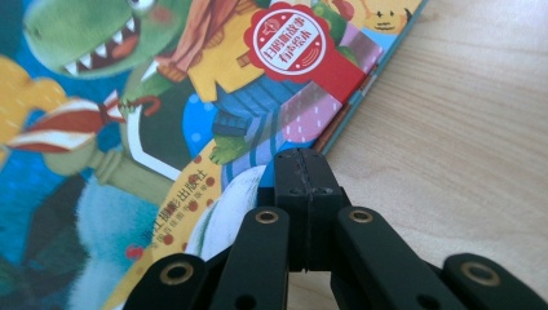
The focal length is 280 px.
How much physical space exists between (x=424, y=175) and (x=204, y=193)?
0.313ft

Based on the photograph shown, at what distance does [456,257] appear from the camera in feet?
0.181

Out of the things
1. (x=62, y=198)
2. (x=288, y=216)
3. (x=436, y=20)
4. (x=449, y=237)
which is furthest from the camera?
(x=436, y=20)

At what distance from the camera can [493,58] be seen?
0.141 meters

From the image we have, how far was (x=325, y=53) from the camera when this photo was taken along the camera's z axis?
5.16 inches

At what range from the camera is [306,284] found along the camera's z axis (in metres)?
0.115

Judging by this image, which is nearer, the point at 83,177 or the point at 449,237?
the point at 83,177

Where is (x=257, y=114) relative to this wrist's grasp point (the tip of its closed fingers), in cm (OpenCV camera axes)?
(-1.5, -2.3, 0.3)

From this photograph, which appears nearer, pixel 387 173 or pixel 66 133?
pixel 66 133

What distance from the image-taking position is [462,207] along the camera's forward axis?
0.117m

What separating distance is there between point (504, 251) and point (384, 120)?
0.234ft

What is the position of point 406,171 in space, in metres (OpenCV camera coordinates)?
(0.060, 0.007, 0.127)

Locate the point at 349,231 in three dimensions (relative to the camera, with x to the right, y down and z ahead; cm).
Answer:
(1.7, 1.7, 6.3)

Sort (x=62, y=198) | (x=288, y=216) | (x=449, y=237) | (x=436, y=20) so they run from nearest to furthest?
(x=288, y=216) → (x=62, y=198) → (x=449, y=237) → (x=436, y=20)

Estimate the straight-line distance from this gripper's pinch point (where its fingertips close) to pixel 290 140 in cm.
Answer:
1.7

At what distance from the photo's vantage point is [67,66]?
10.8cm

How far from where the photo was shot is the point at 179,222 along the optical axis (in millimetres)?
89

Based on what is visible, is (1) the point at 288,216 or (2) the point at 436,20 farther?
(2) the point at 436,20

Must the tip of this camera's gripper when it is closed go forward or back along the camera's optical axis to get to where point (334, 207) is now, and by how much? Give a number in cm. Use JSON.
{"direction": "back", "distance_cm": 4.0}

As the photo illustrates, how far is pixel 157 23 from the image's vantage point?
11.5 centimetres

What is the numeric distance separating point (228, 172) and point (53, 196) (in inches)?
2.12

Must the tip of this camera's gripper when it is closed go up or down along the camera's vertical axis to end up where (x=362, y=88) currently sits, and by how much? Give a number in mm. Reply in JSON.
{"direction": "up", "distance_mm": 37}

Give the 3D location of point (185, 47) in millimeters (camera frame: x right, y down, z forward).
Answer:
(-36, -44, 115)

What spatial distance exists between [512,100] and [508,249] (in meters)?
0.070

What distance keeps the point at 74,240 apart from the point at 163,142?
0.131ft

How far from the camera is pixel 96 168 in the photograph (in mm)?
89

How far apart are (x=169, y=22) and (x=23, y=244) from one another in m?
0.094
